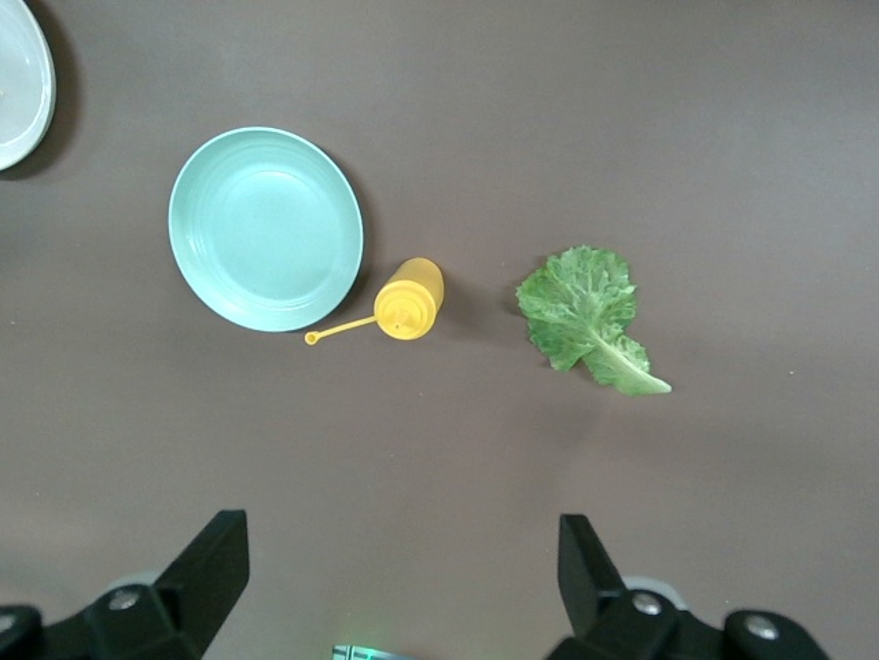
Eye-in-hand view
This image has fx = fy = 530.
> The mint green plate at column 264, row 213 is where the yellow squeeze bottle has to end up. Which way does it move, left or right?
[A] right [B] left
B
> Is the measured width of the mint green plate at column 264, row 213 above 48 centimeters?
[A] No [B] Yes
A
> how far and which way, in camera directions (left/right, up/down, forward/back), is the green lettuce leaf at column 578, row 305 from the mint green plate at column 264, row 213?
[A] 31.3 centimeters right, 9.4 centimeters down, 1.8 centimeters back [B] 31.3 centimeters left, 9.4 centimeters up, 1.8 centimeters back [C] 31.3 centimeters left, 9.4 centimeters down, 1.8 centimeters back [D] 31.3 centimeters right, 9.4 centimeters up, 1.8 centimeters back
A
